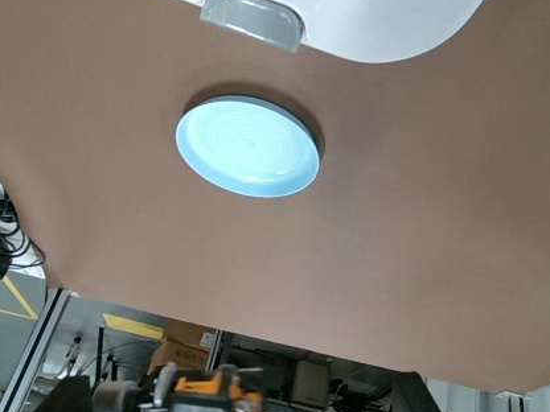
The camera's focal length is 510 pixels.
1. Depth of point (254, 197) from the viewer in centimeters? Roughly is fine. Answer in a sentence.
It's 76 centimeters away.
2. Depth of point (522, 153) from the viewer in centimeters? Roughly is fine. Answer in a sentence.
It's 58 centimeters away.
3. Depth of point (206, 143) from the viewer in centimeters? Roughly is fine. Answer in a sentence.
It's 67 centimeters away.
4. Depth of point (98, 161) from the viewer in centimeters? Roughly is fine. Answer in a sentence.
It's 76 centimeters away.
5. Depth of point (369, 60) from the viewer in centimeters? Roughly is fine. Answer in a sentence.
It's 33 centimeters away.
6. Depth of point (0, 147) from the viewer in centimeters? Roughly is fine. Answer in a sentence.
It's 78 centimeters away.
